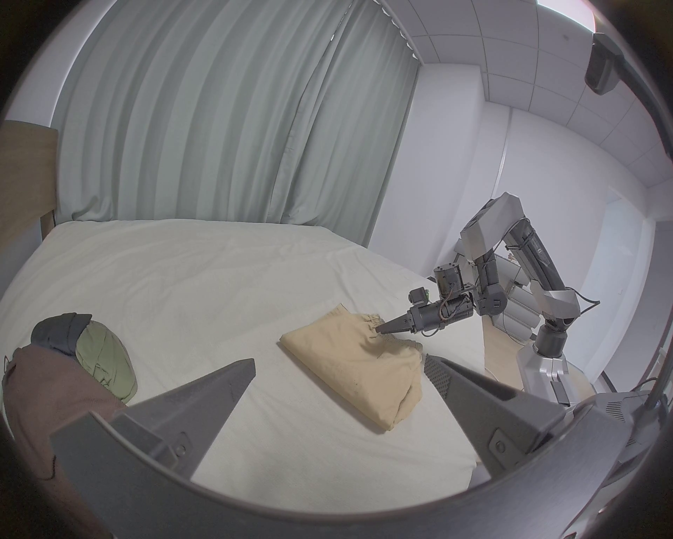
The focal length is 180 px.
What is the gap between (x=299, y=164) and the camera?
1.28m

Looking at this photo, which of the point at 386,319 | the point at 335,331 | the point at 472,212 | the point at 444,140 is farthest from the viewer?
the point at 472,212

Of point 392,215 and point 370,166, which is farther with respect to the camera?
point 392,215

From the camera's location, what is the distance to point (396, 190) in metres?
2.04

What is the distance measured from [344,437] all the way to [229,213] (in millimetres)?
1273

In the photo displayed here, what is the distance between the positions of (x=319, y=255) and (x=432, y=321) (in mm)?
654

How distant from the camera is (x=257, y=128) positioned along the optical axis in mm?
914

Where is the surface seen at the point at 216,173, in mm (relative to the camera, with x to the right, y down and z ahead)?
(-715, -576, 892)

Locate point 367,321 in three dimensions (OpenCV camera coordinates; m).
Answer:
(0.078, 0.129, 0.441)

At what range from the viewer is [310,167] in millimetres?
1311

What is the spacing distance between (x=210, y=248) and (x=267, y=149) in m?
0.85

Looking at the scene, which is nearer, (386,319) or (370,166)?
(386,319)

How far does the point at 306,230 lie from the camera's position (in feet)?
4.58

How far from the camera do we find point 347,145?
1420 mm

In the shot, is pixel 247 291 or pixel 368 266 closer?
pixel 247 291

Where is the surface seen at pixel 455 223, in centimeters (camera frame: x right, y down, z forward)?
(155.2, -61.4, 207.6)

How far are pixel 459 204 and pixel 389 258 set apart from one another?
3.808 feet

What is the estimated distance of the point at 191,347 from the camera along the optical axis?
254 millimetres

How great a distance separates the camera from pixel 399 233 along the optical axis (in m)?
2.15

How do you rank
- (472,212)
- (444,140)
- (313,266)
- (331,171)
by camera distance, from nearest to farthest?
(313,266)
(331,171)
(444,140)
(472,212)

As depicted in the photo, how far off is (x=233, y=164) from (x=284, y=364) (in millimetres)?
1152

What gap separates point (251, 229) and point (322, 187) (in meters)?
0.76

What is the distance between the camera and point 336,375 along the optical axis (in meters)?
0.28
